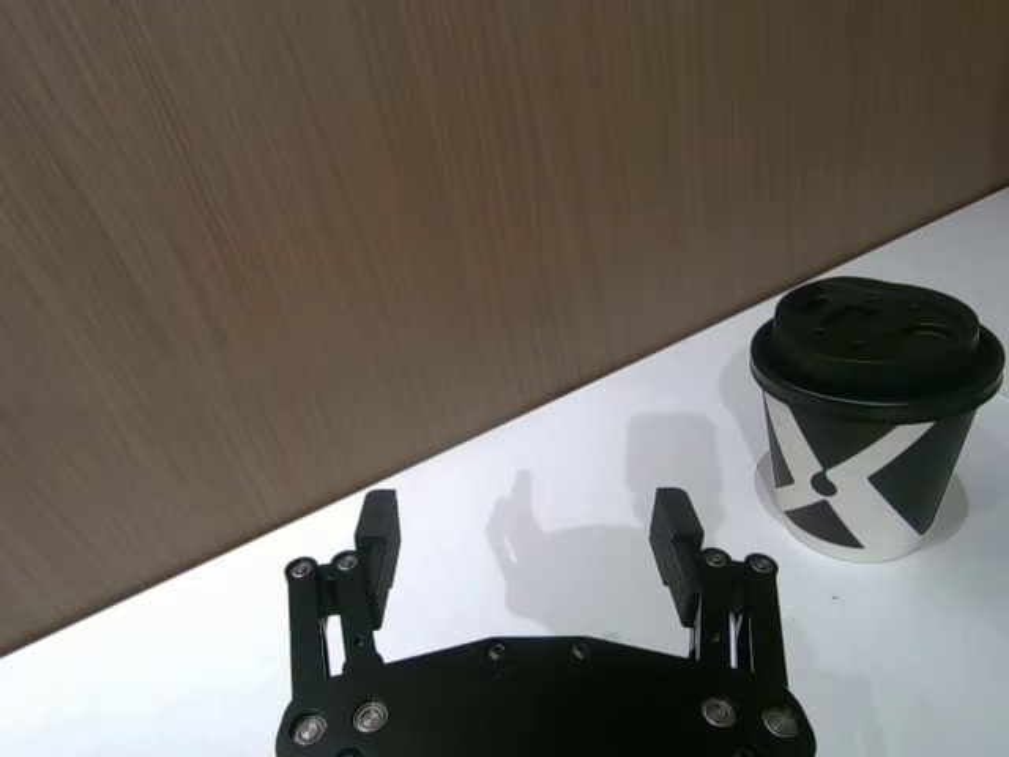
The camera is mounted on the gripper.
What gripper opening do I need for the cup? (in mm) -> 86mm
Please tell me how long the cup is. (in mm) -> 121mm
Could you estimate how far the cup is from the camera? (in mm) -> 222mm
